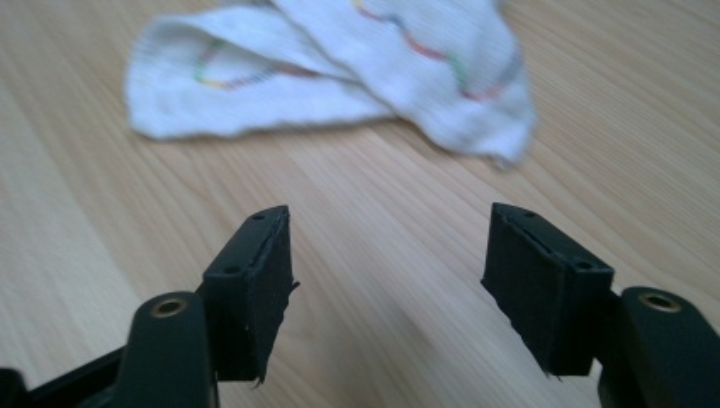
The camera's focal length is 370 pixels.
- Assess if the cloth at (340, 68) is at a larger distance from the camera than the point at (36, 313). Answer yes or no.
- Yes
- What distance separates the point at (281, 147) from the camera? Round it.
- 16 centimeters
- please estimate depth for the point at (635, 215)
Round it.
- 16 centimeters
